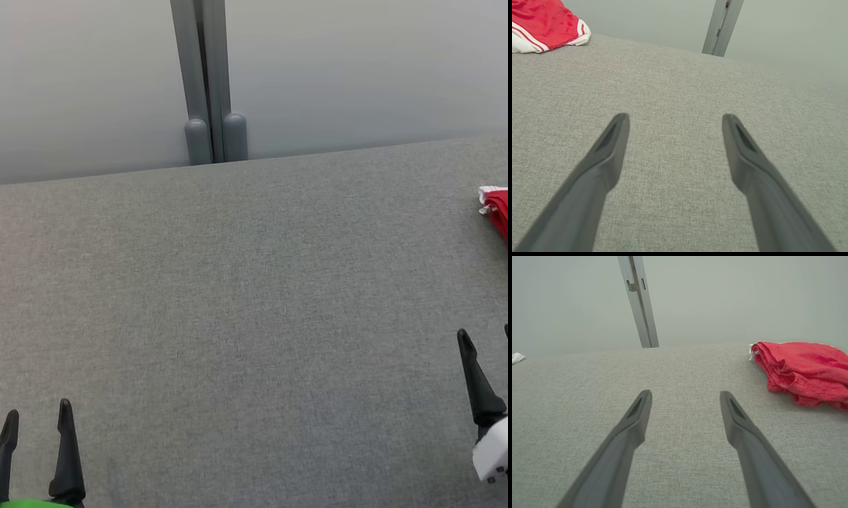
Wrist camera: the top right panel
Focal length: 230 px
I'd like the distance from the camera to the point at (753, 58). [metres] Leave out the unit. 0.76
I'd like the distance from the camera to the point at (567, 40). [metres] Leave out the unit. 0.34
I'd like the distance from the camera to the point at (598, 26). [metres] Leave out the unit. 0.66
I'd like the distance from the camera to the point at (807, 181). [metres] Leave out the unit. 0.23
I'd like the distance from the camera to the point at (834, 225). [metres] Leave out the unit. 0.20
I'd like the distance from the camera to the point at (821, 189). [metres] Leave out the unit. 0.23
